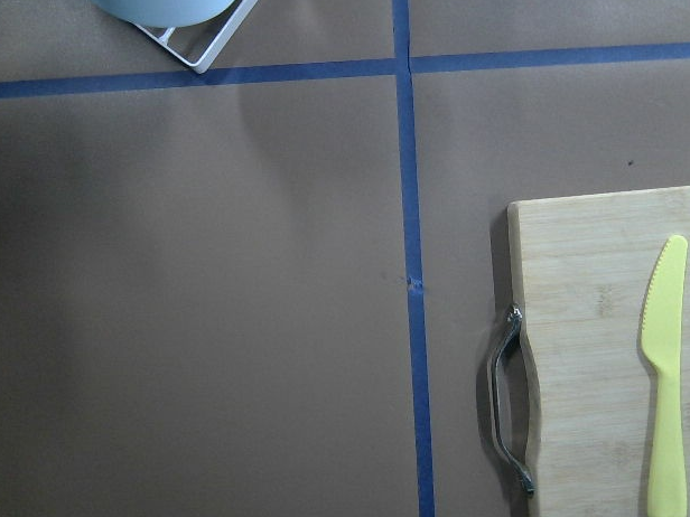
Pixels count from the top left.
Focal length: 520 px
Seen from the camera, the surface at (381, 11) lies at a depth of 0.317 metres.
The range from the camera to the surface at (179, 322) is 0.319 metres.
Taking depth into account, the surface at (74, 448) and the surface at (347, 218) are 0.219 metres apart.
The surface at (74, 448) lies at roughly 0.318 metres from the camera.
The surface at (244, 221) and the surface at (401, 445) are 0.169 metres apart.
